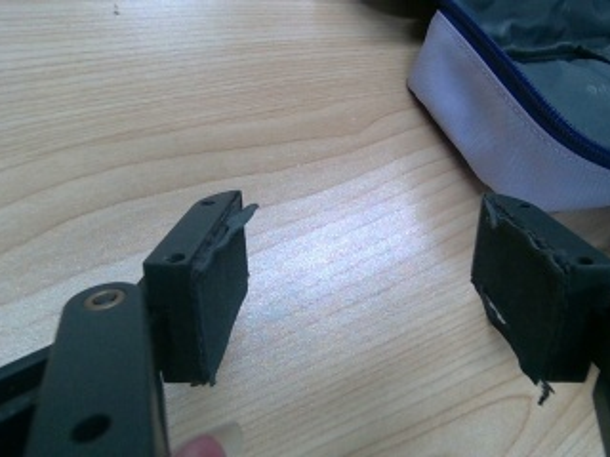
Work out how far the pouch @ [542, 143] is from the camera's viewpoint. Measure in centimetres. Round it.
14

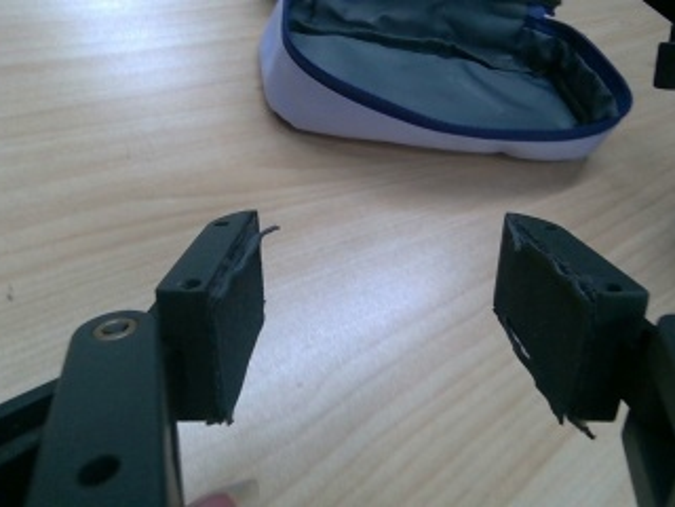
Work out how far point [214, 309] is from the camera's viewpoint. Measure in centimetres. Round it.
8

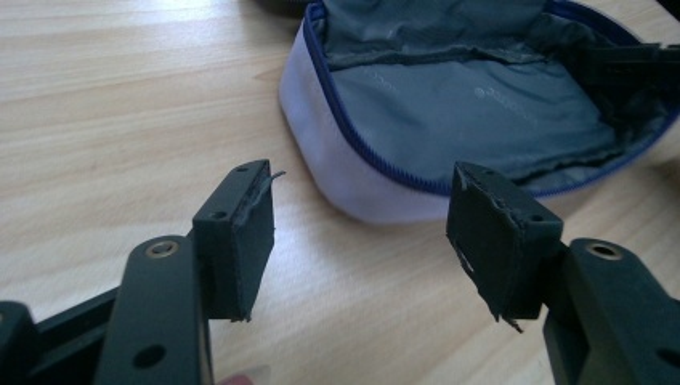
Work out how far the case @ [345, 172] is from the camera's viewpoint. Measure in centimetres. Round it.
14

